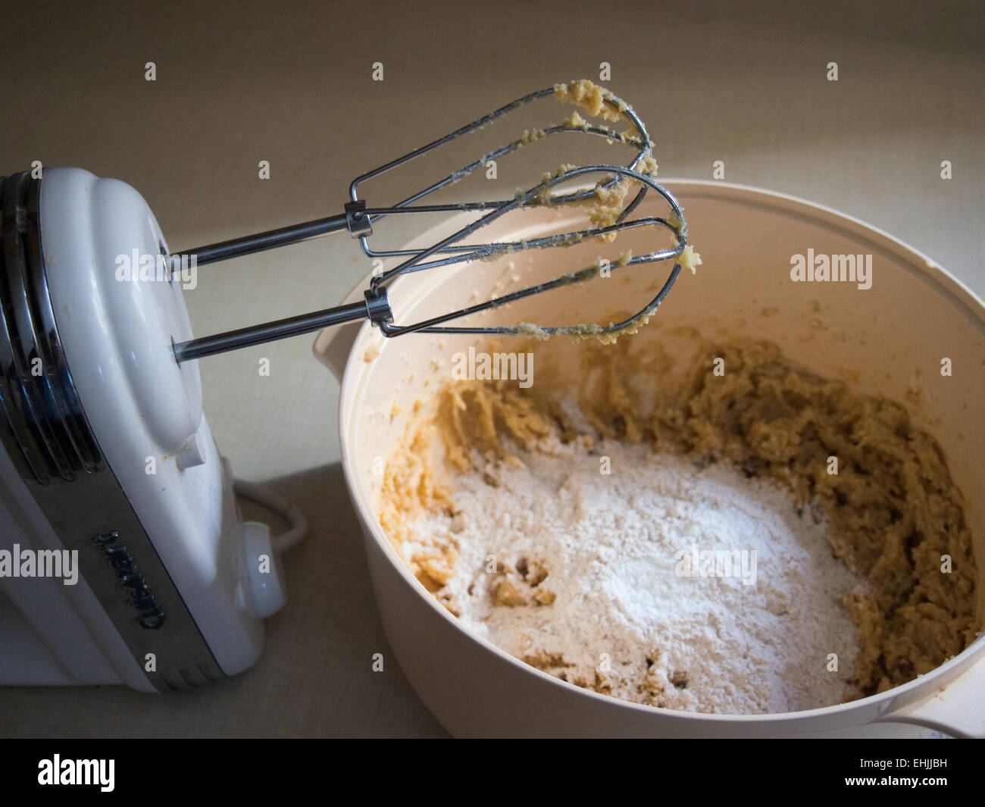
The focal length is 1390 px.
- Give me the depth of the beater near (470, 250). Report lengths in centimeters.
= 47.1
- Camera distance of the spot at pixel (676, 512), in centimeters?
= 56.0
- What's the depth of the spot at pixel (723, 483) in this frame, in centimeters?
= 57.5
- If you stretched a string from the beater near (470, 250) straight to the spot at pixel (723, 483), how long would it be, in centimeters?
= 16.9
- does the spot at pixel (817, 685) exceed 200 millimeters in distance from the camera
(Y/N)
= Y
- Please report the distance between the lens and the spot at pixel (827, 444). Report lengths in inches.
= 22.6
